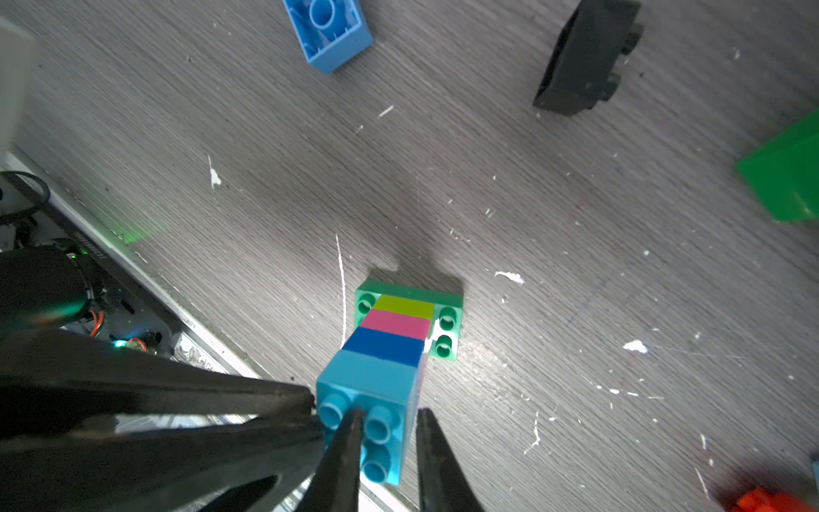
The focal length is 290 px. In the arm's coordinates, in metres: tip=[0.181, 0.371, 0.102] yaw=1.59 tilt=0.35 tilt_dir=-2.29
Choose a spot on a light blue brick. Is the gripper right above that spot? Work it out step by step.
Light blue brick: at (362, 381)
Spot straight below the gripper: (396, 421)
Error right in the image: about -0.013 m
Error up in the image: about 0.009 m
Image right, in the arm's axes = (cos(yaw), sin(yaw)) = (cos(1.59), sin(1.59)) = (-0.019, 1.000)
Image up, in the arm's axes = (-sin(yaw), cos(yaw)) = (-1.000, -0.019)
Move = error right * image right + error up * image up = -0.013 * (-0.019, 1.000) + 0.009 * (-1.000, -0.019) = (-0.009, -0.013) m
Target = tip + move = (0.181, 0.371) + (-0.009, -0.013) = (0.172, 0.358) m
Distance to move = sqrt((-0.009)^2 + (-0.013)^2) = 0.016 m
Lined up (within 0.02 m)? 0.016 < 0.02, so yes
